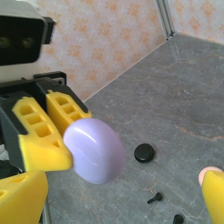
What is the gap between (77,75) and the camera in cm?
75.9

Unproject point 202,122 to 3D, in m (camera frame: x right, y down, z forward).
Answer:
(0.218, 0.024, 0.426)

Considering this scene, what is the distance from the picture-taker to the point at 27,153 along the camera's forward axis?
0.433 ft

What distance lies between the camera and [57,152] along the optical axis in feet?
0.418

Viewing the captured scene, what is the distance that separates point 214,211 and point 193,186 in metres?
0.306

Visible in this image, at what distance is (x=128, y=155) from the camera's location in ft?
1.538

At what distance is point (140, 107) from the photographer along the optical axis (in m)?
0.560

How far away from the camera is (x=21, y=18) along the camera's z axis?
12.8 cm

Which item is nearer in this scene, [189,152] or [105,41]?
[189,152]

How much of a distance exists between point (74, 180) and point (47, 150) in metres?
0.408

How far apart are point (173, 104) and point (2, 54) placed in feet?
1.464

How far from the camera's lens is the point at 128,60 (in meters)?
0.817

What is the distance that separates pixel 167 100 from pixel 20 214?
500mm

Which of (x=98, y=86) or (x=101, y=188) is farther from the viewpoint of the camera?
(x=98, y=86)

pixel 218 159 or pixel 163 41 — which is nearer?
pixel 218 159

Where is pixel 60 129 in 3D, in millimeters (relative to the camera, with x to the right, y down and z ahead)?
(-44, 15, 159)

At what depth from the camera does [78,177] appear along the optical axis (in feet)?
1.641

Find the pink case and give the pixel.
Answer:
(203,173)
